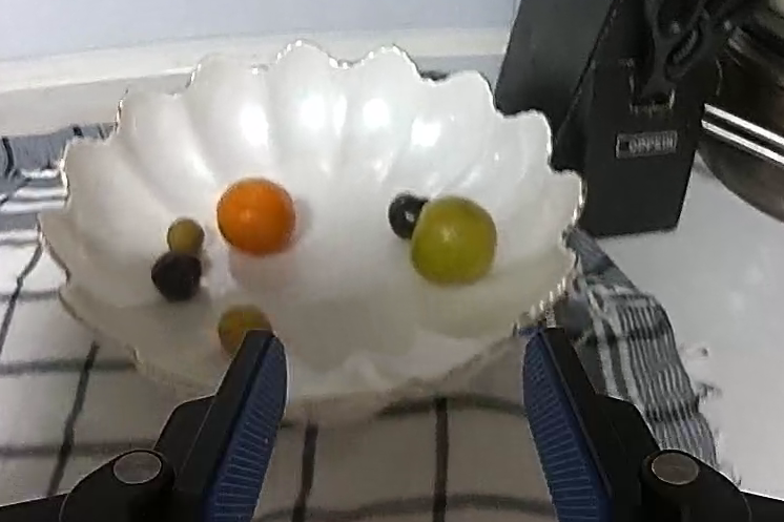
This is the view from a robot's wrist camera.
Can you tell me which is farther away, the white scalloped bowl or the green fruit at [456, 231]? -> The white scalloped bowl
I'm about to grab the green fruit at [456, 231]. How wide is it? -> 4 cm
How far apart are the green fruit at [456, 231] and the black knife block at [579, 50] in real space, point to point? -> 12 cm
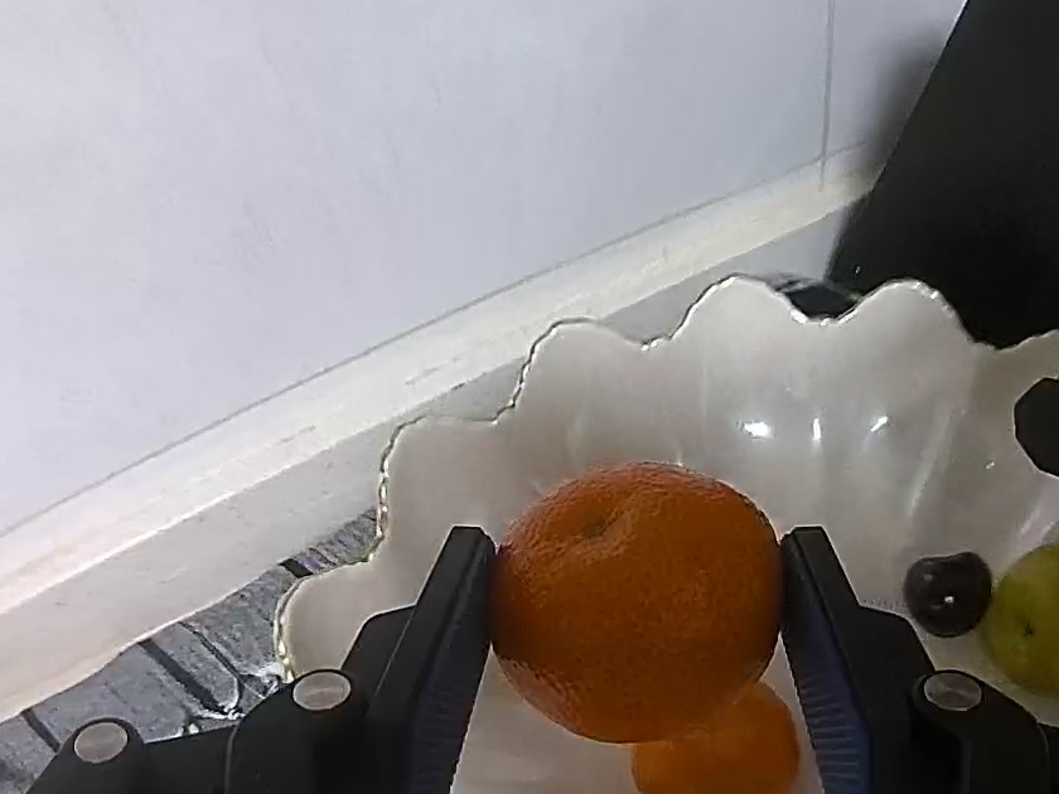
Can you tell me which is farther away, the white scalloped bowl or the orange fruit at [641, 580]? -> The white scalloped bowl
I'm about to grab the orange fruit at [641, 580]. How wide is it? -> 4 cm
How far apart are the orange fruit at [641, 580] and the white scalloped bowl at [865, 426] in real space, point to point? -> 18 cm
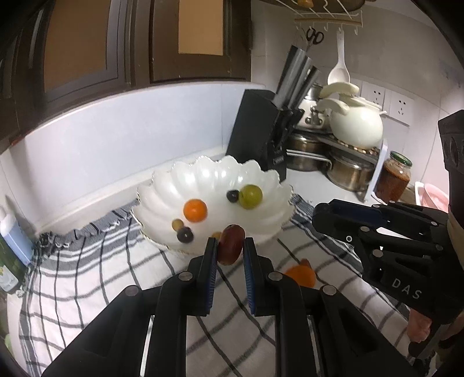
Can you tell me which is farther away, the striped cloth or the orange fruit at [195, 211]? -> The orange fruit
How far apart are the striped cloth at [226, 338] and the white scalloped bowl at [206, 179] in real space, point to point? -> 33 cm
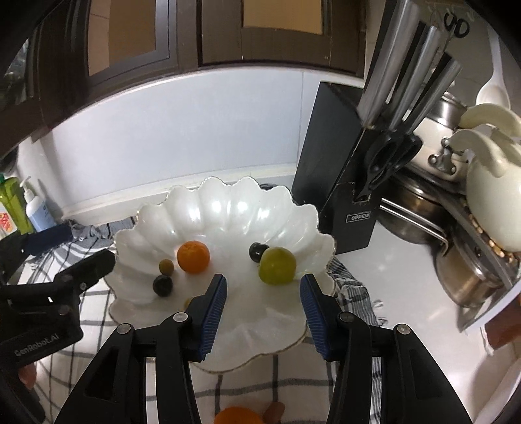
How far apart are the white scalloped bowl at [263, 320] and the black knife block at [330, 170] in real space, point to point? -> 19 cm
